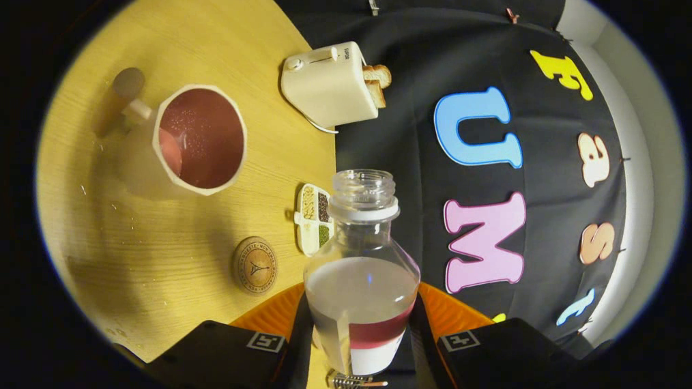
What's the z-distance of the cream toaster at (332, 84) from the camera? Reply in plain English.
Estimated at 33.9 cm.

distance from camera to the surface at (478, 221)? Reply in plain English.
The camera is 60.2 cm from the surface at (478, 221).

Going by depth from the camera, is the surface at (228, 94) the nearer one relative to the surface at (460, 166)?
Yes.

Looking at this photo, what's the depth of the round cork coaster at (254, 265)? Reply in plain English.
The round cork coaster at (254, 265) sits about 26.1 cm away.

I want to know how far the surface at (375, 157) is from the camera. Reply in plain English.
Somewhere near 68.6 cm.

